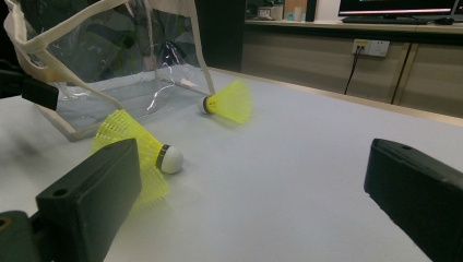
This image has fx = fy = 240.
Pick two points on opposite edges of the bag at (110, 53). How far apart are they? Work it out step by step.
True span ~ 22.8 cm
Edge pixels: (28, 72), (199, 34)
Span in the image = sqrt((199 - 28)**2 + (72 - 34)**2) = 175 px
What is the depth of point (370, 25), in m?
1.234
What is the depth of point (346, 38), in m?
1.349
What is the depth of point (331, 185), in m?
0.227
